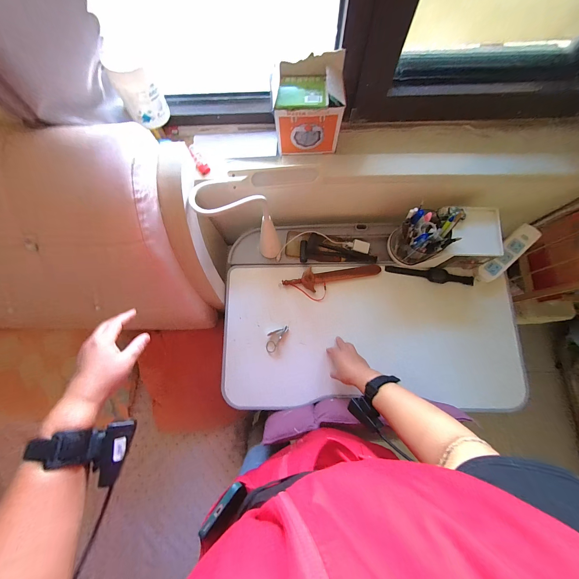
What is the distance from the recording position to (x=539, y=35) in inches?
22.13

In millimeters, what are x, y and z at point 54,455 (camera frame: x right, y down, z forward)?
(-260, 183, 279)

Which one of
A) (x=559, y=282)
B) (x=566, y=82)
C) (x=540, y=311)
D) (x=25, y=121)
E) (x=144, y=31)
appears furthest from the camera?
(x=540, y=311)

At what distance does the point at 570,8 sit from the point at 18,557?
3.898ft

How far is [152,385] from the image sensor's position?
2.611ft

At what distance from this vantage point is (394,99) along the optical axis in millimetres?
577

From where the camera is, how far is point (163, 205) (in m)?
0.47

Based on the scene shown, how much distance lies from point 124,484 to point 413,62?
54.11 inches

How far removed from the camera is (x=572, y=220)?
682 millimetres

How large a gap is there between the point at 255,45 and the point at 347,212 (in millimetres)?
433

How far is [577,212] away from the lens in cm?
66.6

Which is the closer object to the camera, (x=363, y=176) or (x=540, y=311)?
(x=363, y=176)

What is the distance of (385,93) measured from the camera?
0.54 metres

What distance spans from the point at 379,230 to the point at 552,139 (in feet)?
1.43

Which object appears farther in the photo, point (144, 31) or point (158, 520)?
point (158, 520)

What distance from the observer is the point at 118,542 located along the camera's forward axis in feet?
2.57

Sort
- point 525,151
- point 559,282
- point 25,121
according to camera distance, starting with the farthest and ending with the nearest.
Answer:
1. point 559,282
2. point 525,151
3. point 25,121

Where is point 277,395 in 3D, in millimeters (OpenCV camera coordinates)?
(-32, 285, 676)

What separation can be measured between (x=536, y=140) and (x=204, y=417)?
1202 mm

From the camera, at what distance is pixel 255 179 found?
0.54m

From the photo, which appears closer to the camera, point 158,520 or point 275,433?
point 275,433

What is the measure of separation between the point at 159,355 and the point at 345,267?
2.045 ft

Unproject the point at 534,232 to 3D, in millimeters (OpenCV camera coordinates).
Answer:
(655, -152, 674)
